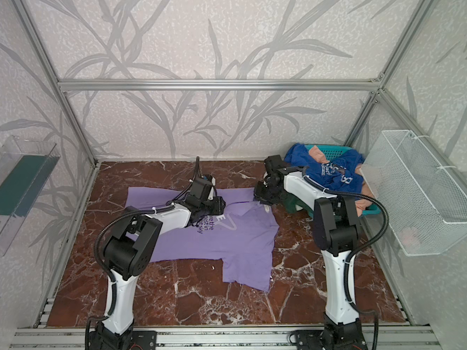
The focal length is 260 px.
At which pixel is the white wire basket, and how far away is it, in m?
(423, 219), 0.784 m
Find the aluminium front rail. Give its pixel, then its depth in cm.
(389, 345), 76.7 cm
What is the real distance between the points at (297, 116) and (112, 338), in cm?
103.5
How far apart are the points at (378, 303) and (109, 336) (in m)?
0.812
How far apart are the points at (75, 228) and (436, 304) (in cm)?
124.5
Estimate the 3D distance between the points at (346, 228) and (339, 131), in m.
0.710
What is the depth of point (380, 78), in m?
0.950
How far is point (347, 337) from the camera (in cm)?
65.5
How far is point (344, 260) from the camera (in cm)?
62.2
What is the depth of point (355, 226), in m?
0.617
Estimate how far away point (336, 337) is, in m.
0.655
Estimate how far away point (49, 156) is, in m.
0.750
